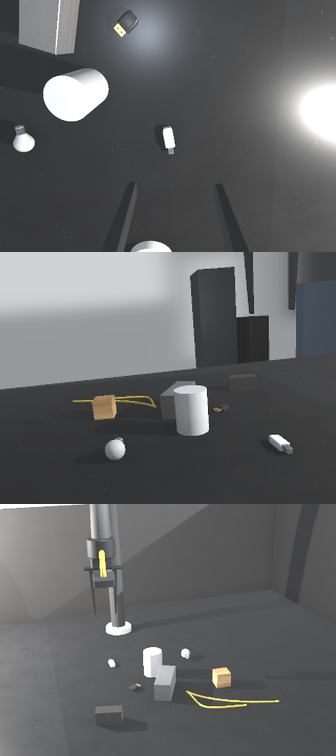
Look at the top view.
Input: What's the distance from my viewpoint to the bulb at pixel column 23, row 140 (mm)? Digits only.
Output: 302
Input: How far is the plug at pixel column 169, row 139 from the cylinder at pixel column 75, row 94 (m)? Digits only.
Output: 0.146
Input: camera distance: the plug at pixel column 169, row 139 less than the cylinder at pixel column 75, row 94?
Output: No
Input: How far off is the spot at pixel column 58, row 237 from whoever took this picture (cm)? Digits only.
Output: 41.1
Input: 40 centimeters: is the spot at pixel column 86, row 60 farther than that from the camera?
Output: No
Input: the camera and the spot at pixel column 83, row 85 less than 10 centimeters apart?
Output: No
